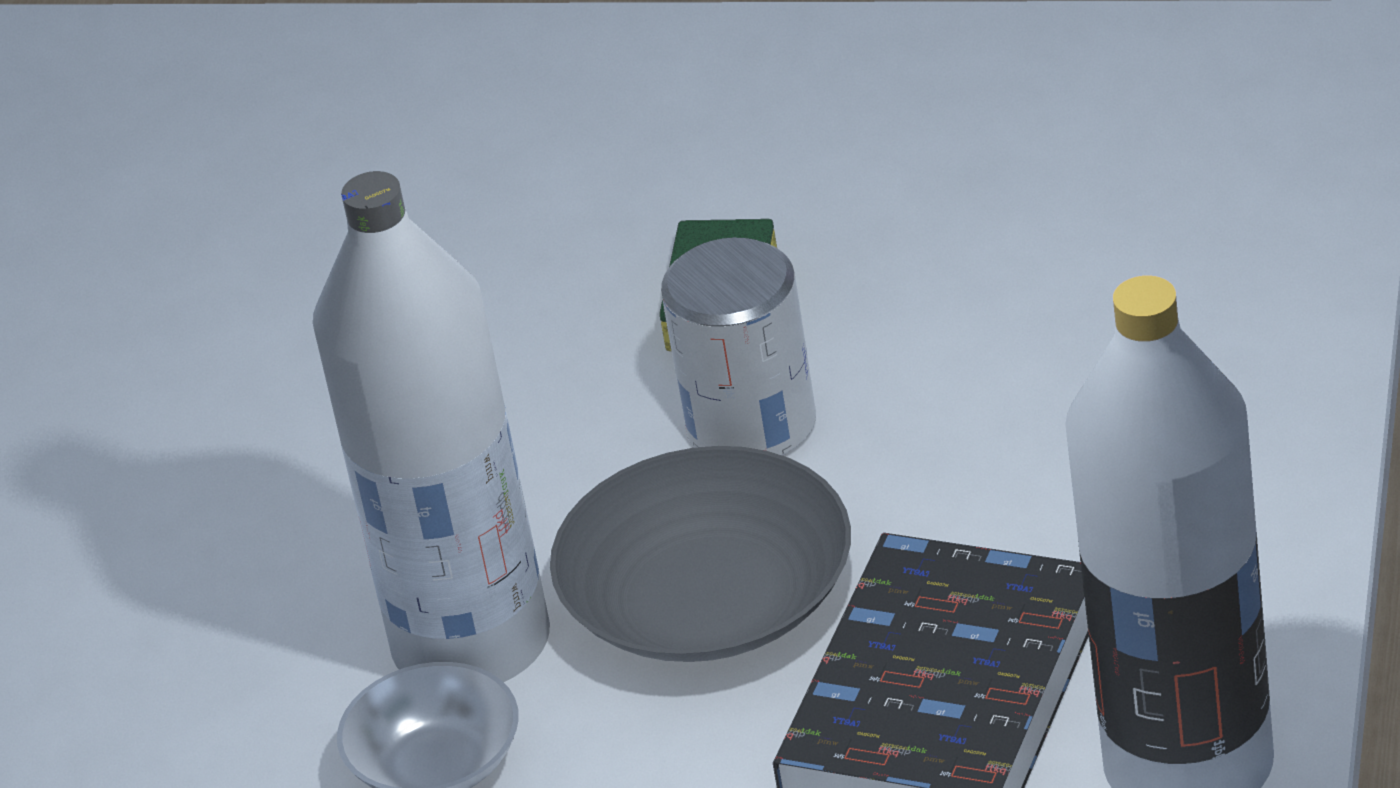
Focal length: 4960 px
Guess the length of the can. Report lengths in feet. -> approximately 0.4 ft
Please compute the straight-line distance between the bowl at <701, 552> and the bottle at <1169, 556>. Report lengths in feet. -> approximately 1.3 ft
Tell me if the can is wider than 0.4 ft. -> no
What's the z-distance of the can from the camera in feet? -> approximately 8.9 ft
